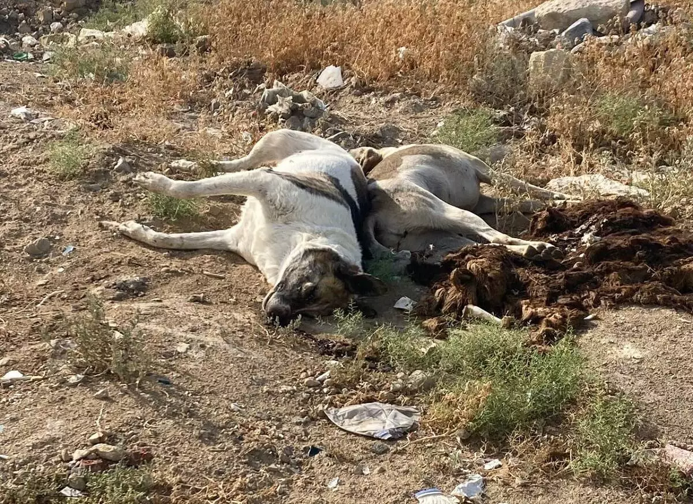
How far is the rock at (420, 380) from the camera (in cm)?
434.0
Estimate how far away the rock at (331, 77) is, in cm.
899.2
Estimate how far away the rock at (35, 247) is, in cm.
546.9
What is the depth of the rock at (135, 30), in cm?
1006.2
